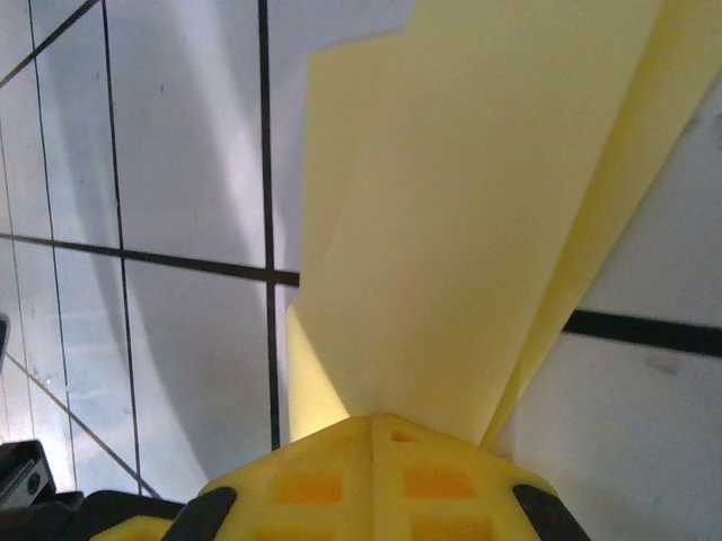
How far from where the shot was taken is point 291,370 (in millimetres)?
112

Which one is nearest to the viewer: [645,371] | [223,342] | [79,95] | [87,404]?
[645,371]

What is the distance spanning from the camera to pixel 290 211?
0.108 meters

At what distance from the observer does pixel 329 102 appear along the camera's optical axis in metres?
0.094

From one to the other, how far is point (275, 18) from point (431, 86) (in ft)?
0.170

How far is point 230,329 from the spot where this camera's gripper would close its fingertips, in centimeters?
5.9

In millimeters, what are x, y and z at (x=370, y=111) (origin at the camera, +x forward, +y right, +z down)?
(85, 2, -31)

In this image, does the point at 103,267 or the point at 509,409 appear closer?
the point at 509,409

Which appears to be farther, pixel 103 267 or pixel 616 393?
pixel 103 267

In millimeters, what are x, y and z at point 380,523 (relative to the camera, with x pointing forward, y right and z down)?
(55, 3, 31)

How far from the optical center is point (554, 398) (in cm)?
7.0

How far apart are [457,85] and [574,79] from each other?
0.018 meters

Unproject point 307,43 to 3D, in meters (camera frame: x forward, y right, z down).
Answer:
(0.098, -0.012, -0.051)

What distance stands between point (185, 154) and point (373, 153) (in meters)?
0.081

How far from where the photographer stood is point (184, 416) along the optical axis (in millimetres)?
159

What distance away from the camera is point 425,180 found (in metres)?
0.077

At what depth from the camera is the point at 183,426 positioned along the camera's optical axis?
0.160 metres

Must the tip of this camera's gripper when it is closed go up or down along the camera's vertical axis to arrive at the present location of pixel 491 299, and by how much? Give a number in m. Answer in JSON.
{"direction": "up", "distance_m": 0.031}

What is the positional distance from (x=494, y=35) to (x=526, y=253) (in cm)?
3.4

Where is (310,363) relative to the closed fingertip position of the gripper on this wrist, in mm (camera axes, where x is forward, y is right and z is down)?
(11, -14, -14)

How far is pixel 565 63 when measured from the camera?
6.2cm

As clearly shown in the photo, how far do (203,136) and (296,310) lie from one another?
0.206ft

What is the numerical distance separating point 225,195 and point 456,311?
0.261 ft

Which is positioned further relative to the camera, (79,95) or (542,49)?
(79,95)

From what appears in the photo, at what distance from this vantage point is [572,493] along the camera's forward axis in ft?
0.228

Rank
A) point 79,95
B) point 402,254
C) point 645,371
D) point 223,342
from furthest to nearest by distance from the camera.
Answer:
point 79,95, point 223,342, point 402,254, point 645,371

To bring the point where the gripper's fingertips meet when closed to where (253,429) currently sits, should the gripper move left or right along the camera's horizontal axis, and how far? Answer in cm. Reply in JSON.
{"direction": "left", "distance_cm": 3.3}
